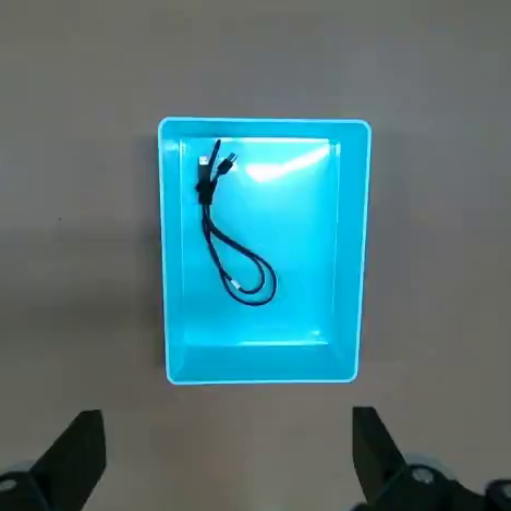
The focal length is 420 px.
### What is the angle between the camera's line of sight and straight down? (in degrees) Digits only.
10

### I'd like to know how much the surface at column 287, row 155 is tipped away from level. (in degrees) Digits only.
0

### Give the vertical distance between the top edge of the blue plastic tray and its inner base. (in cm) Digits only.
9.5

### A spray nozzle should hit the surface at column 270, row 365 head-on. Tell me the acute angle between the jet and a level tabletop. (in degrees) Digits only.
5

